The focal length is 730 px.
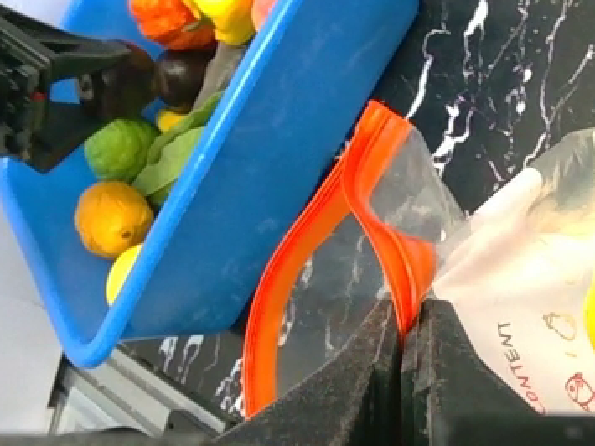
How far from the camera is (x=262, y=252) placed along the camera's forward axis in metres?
0.601

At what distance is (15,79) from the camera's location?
53.3cm

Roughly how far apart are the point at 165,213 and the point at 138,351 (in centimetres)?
28.4

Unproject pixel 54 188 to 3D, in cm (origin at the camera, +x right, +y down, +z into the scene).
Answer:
(-22.5, -3.3, 75.3)

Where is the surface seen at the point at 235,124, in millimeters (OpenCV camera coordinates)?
(-38, -64, 497)

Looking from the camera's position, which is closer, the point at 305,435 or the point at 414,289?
the point at 305,435

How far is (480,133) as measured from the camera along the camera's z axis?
1.576 ft

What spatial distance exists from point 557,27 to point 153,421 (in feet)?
1.638

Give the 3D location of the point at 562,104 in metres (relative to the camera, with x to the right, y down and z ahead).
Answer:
(0.165, -0.075, 0.434)

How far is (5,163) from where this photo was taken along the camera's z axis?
2.466ft

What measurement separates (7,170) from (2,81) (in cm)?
22.7

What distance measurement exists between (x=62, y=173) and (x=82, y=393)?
9.13 inches

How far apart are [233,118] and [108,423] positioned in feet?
1.346

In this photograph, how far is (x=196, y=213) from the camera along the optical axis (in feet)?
1.727

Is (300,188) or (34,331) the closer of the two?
(300,188)

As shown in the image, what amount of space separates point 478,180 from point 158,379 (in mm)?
405

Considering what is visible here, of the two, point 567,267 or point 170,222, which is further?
point 170,222

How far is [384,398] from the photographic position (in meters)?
0.111

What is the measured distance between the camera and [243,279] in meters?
0.606

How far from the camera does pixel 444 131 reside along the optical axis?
50.5 cm

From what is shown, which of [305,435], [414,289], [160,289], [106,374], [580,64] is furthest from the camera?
[106,374]

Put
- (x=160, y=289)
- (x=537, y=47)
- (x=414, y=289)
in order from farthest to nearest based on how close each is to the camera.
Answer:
(x=160, y=289) → (x=537, y=47) → (x=414, y=289)

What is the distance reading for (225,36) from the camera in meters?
0.630
